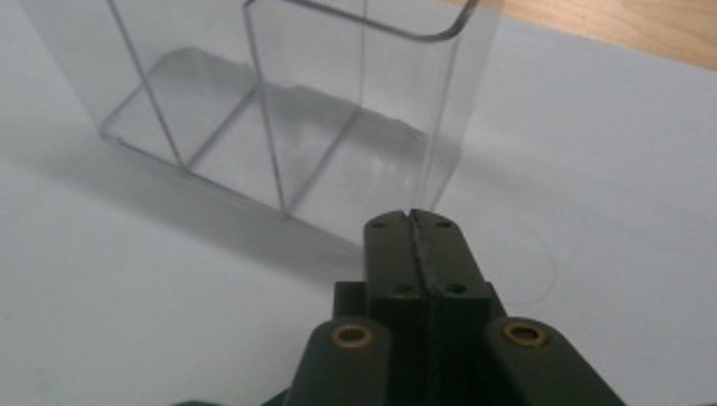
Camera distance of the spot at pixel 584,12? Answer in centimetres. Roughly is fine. 28 cm
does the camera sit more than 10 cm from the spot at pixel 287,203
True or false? True
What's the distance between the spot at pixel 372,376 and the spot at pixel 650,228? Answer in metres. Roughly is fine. 0.15 m
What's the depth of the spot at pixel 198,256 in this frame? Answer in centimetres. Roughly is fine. 17 cm
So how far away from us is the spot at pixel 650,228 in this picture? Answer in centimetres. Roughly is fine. 17 cm
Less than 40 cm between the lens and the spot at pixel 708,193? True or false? True
